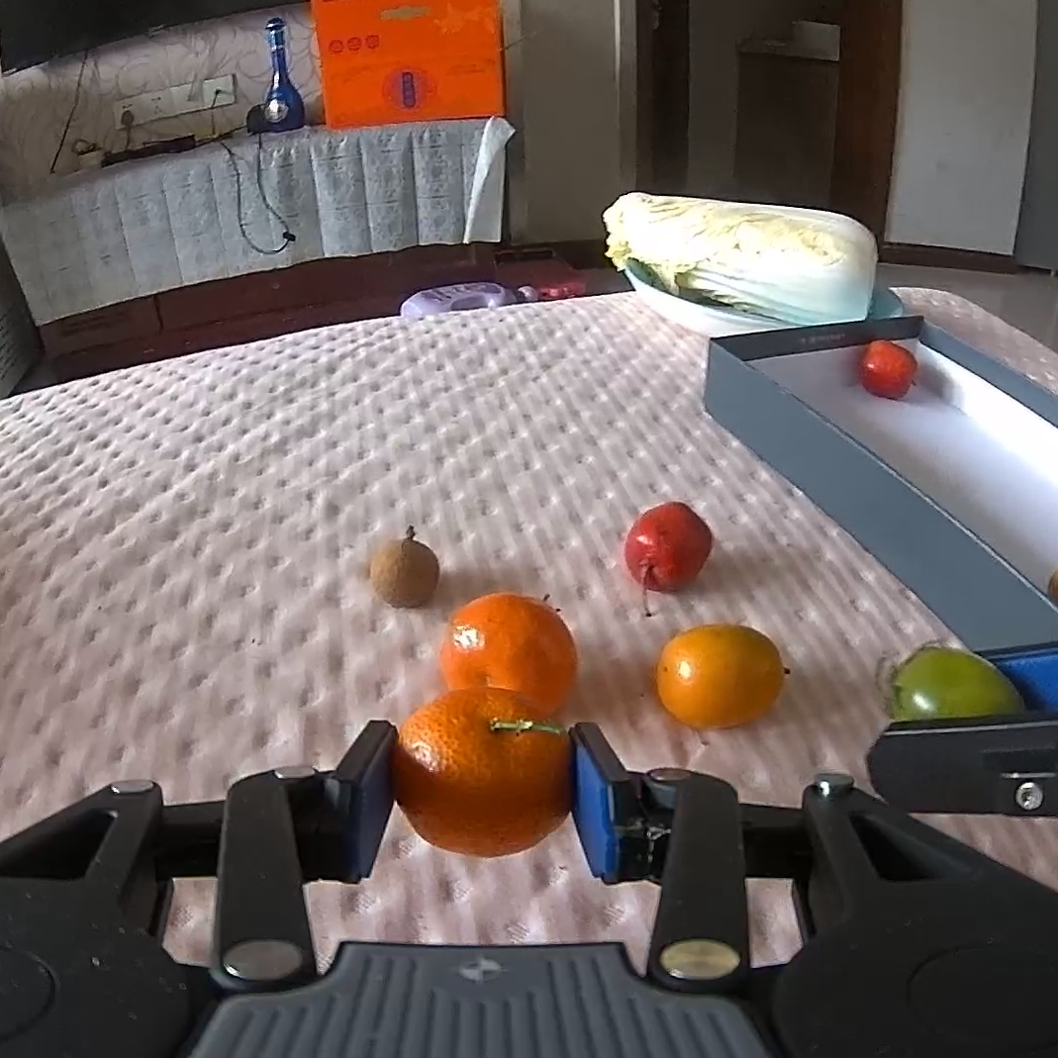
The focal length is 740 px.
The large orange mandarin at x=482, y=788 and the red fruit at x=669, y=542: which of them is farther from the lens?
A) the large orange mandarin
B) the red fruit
B

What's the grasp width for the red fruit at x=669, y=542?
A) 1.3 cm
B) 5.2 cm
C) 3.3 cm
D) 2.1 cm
C

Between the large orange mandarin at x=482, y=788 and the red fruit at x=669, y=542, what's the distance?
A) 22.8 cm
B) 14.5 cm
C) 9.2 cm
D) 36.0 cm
B

